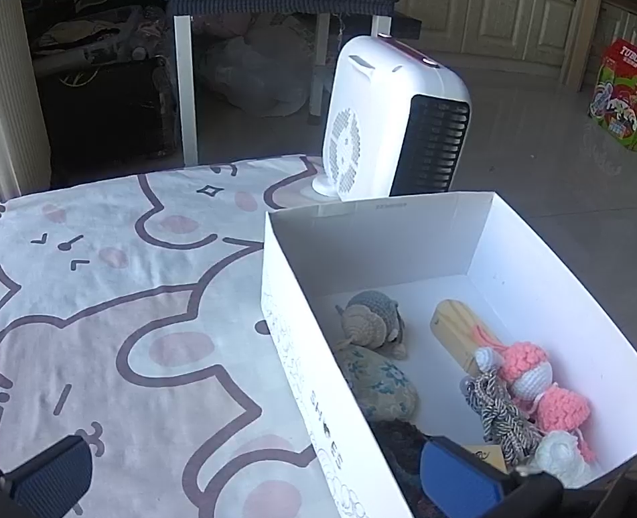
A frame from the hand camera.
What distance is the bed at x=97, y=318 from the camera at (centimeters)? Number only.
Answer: 47.8
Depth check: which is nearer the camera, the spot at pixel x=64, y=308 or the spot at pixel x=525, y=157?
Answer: spot at pixel x=64, y=308
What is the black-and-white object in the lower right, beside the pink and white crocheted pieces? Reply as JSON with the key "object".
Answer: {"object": "knotted rope"}
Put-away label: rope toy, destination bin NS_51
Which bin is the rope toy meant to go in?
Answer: The rope toy should go in bin NS_51.
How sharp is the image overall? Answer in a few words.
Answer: Slightly soft and grainy
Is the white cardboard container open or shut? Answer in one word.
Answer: Open
